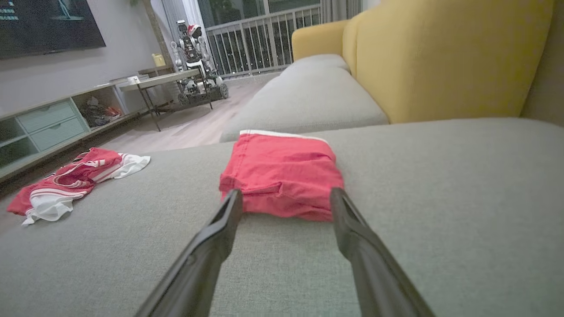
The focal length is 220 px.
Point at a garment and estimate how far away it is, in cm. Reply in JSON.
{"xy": [284, 174], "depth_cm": 25.9}
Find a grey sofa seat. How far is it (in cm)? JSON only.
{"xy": [455, 181], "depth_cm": 26.8}
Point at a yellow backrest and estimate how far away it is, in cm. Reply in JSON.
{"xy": [445, 56], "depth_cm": 50.1}
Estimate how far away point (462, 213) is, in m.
0.23
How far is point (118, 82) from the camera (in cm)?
225.9
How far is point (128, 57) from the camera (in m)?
2.82
